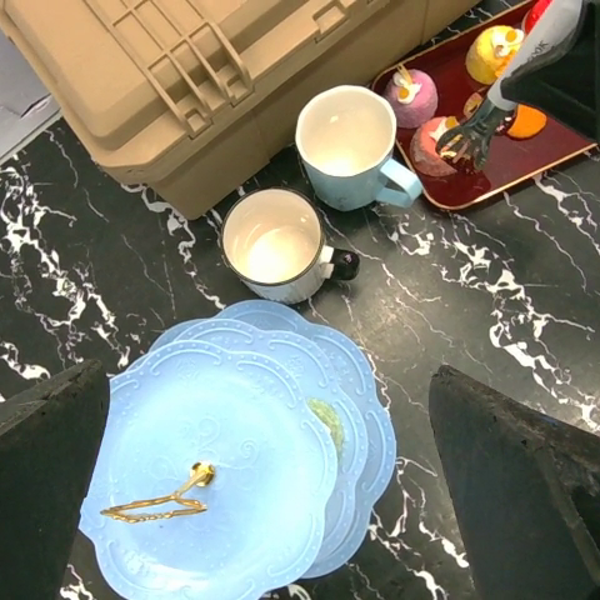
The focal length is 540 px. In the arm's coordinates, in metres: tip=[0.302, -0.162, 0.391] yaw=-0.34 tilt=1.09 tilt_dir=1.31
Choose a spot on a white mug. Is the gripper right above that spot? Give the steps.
White mug: at (283, 261)
Spot straight below the gripper: (320, 401)
Error right in the picture: about -0.031 m
Error up in the picture: about 0.115 m
Picture right, in the arm's axes = (cos(yaw), sin(yaw)) = (cos(-0.34), sin(-0.34)) = (0.943, -0.333)
Picture up, in the arm's axes = (-sin(yaw), cos(yaw)) = (0.333, 0.943)
Move = error right * picture right + error up * picture up = -0.031 * (0.943, -0.333) + 0.115 * (0.333, 0.943) = (0.009, 0.119) m
New position = tip + move = (0.302, -0.162) + (0.009, 0.119) = (0.311, -0.043) m
Length of the move = sqrt(0.009^2 + 0.119^2) = 0.119 m
Lined up (within 0.02 m)? 0.119 >= 0.02, so no
